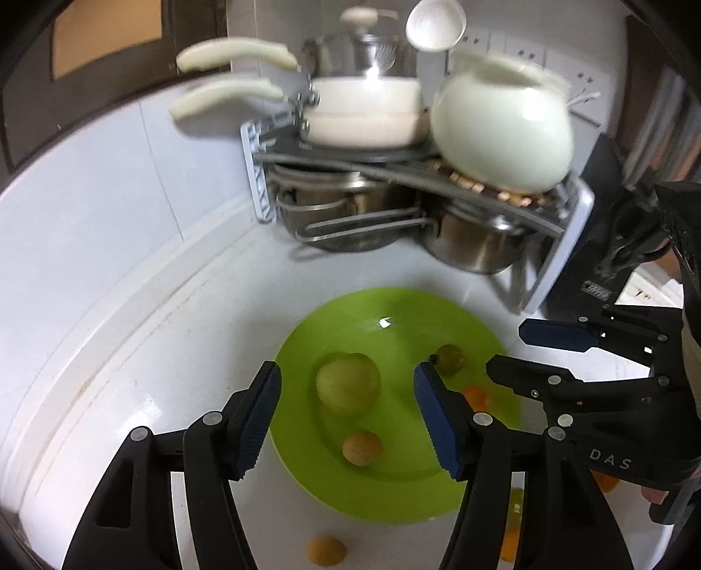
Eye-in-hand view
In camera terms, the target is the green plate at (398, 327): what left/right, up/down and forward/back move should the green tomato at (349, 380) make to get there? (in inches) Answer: Right: 2 in, up: 1 in, forward: 3 in.
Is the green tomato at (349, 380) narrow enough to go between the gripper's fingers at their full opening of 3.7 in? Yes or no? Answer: Yes.
